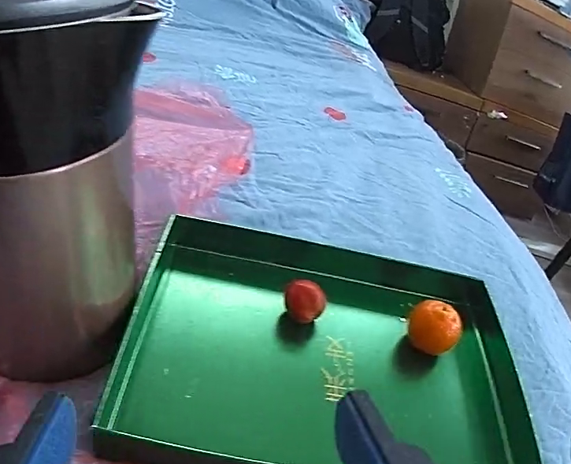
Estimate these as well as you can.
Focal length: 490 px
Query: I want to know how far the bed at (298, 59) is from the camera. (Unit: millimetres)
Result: 1053 mm
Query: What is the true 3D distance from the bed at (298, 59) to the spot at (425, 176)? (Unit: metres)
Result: 0.51 m
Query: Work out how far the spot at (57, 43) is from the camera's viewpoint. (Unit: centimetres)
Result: 18 cm
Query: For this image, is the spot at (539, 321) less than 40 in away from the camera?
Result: yep
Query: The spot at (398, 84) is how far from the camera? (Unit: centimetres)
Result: 158 cm
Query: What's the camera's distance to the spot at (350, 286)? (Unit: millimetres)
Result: 435 mm
